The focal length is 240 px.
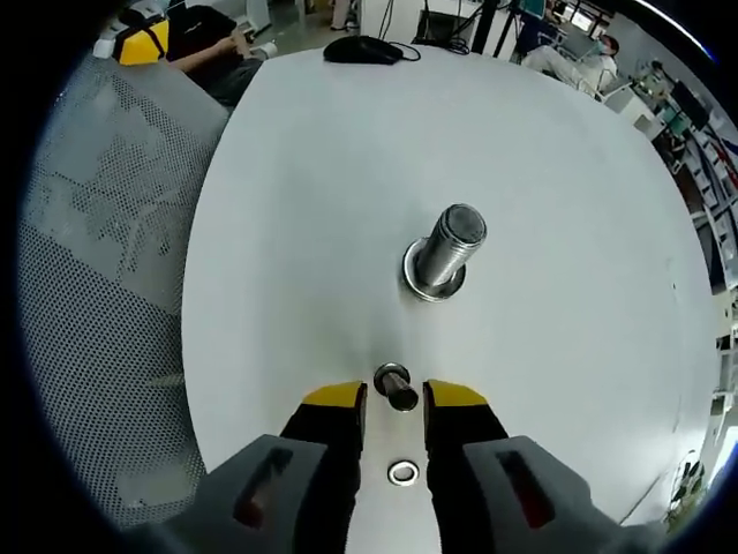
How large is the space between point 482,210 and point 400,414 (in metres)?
0.151

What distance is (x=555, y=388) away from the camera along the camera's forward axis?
0.426 ft

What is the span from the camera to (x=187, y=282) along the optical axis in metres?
0.142

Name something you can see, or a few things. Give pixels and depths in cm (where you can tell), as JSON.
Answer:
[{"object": "white table", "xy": [577, 173], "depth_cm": 19.7}, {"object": "silver washer", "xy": [403, 472], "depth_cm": 11.3}, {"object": "mouse", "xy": [363, 50]}, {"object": "threaded stud", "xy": [447, 248], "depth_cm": 9.2}]

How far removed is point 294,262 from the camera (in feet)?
0.492

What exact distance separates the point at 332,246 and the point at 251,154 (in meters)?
0.131

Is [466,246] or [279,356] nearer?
[466,246]

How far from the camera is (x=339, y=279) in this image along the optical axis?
0.148m

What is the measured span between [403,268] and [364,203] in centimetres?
5.9

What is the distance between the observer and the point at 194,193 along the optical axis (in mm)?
184

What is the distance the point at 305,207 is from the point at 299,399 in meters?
0.128

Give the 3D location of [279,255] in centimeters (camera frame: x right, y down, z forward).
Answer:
(-6.8, -1.4, 15.1)

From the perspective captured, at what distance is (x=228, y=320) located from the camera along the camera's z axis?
0.447ft

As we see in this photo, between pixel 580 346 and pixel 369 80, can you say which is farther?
pixel 369 80

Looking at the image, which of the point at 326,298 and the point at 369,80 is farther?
the point at 369,80

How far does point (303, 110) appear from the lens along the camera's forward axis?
0.660 ft

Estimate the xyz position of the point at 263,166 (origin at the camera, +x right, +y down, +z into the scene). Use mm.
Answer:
(-101, -94, 175)

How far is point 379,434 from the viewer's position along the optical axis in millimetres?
121
